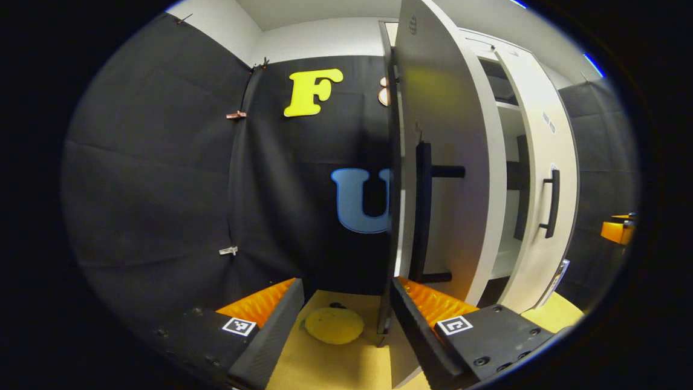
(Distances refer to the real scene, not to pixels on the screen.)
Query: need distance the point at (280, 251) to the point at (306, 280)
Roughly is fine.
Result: 0.21 metres
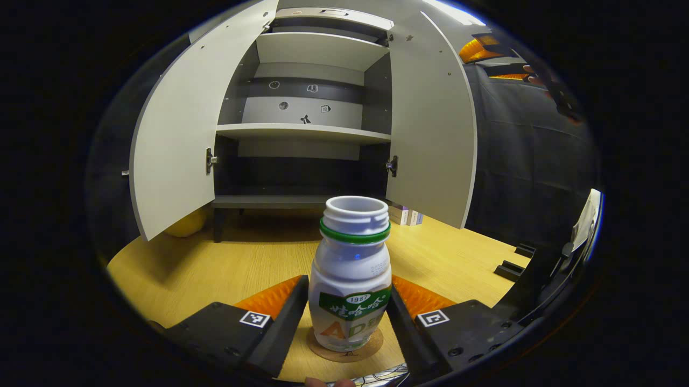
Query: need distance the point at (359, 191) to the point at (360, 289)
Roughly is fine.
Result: 0.46 metres
